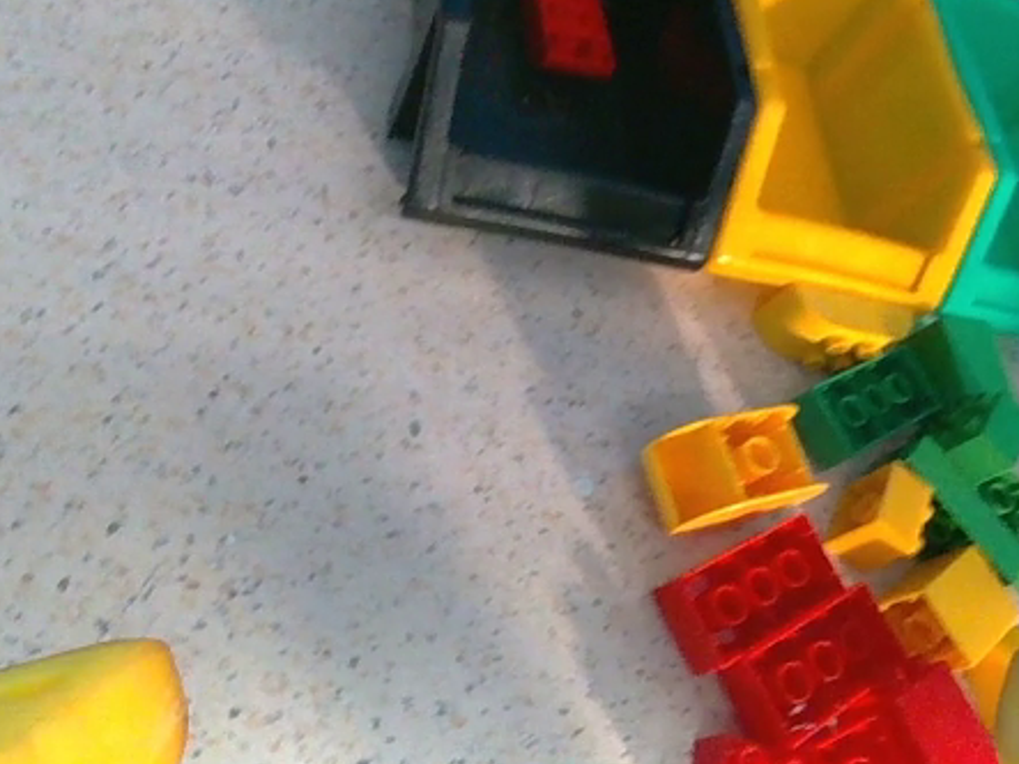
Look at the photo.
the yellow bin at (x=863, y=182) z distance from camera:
43.8 cm
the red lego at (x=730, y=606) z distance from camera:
30.2 cm
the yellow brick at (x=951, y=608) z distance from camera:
32.5 cm
